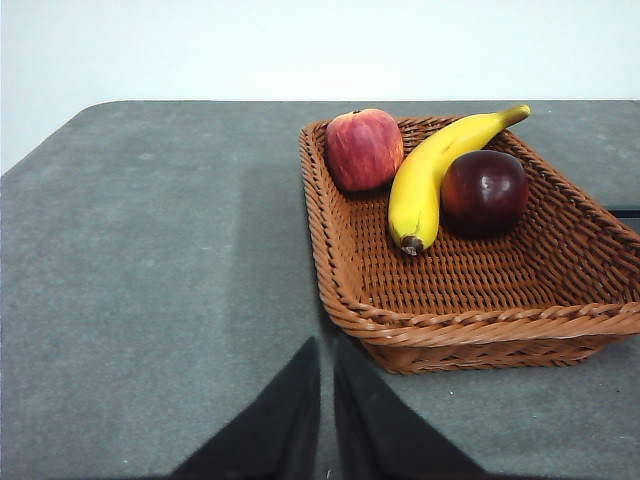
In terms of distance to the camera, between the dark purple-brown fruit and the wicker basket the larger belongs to the dark purple-brown fruit.
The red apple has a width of 7 centimeters.
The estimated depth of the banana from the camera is 37 centimeters.
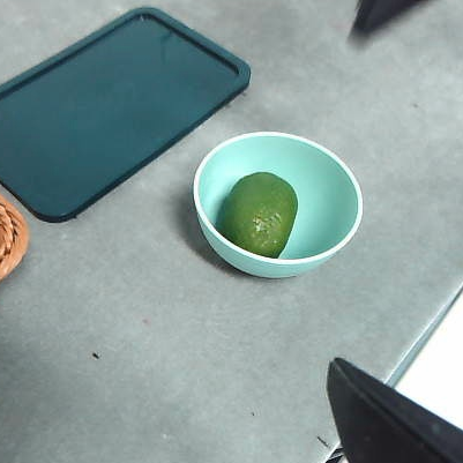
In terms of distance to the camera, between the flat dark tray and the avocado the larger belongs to the flat dark tray.
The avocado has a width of 5 centimeters.
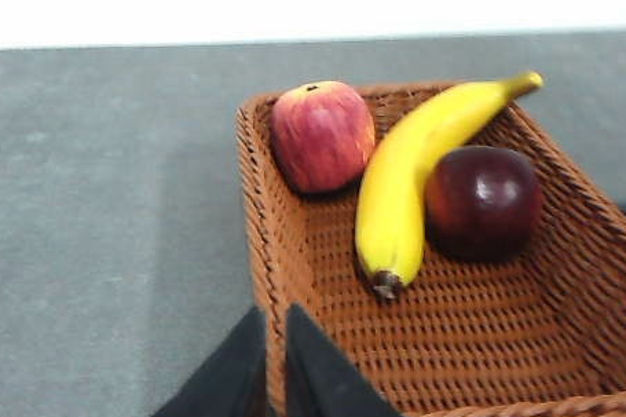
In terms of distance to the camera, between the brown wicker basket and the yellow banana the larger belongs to the yellow banana.
